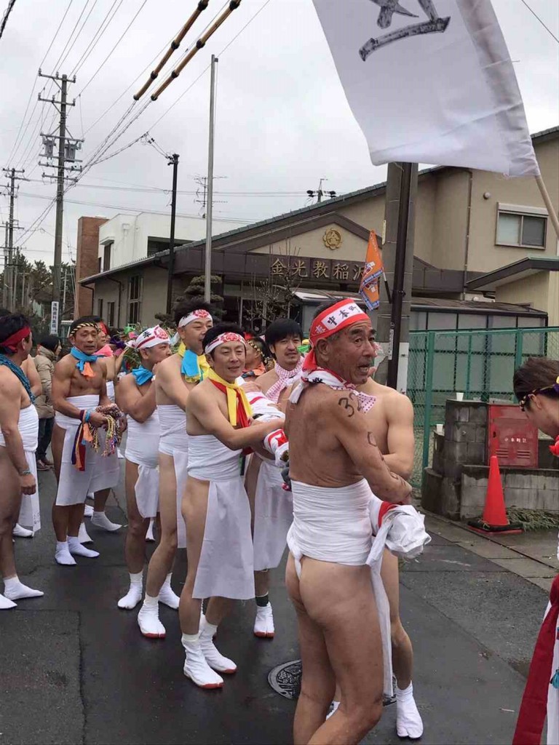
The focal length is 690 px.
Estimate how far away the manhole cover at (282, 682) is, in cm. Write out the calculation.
Endpoints: (293, 660), (293, 700)
Actual span ~ 23.6 cm
Span in pixels = 700 - 660 = 40 px
Depth = focal length * actual span / span in pixels = 690 * 23.6 / 40 = 407.1 cm
